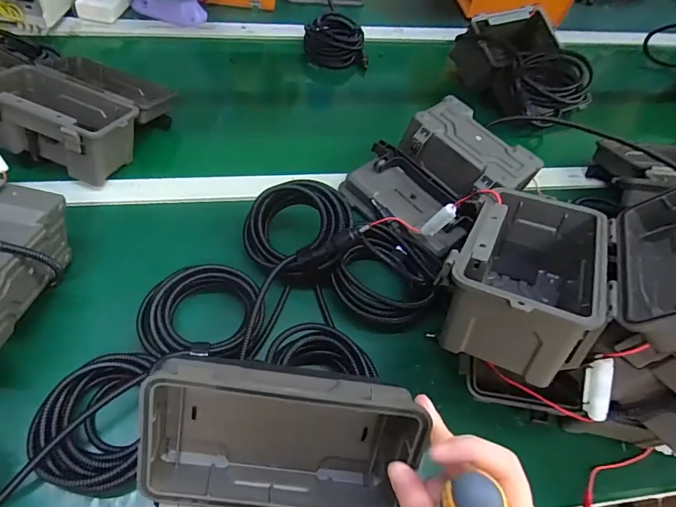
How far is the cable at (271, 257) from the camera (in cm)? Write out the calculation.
Endpoints: (243, 225), (351, 225)
Actual span ≈ 12.3 cm
Apparent span = 351 − 243 = 108 px
Focal length ≈ 430 px
Distance = focal length × actual span / apparent span = 430 × 12.3 / 108 = 49.0 cm
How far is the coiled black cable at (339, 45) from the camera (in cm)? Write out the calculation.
Endpoints: (303, 41), (365, 41)
Actual span ≈ 11.6 cm
Apparent span = 365 − 303 = 62 px
Distance = focal length × actual span / apparent span = 430 × 11.6 / 62 = 80.5 cm
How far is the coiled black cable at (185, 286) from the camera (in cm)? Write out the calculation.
Endpoints: (138, 311), (252, 310)
Actual span ≈ 11.6 cm
Apparent span = √((252 − 138)² + (311 − 310)²) = 114 px
Distance = focal length × actual span / apparent span = 430 × 11.6 / 114 = 43.8 cm
